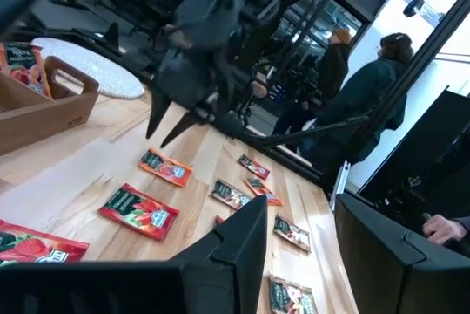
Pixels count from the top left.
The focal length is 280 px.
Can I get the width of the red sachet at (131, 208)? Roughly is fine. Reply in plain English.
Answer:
To grasp the red sachet at (131, 208), the gripper must open about 7 cm.
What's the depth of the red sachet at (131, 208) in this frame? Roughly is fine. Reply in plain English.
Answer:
The camera sees the red sachet at (131, 208) at a depth of 33 cm.
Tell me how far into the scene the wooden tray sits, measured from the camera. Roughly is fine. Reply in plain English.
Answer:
The wooden tray sits 30 cm from the camera.
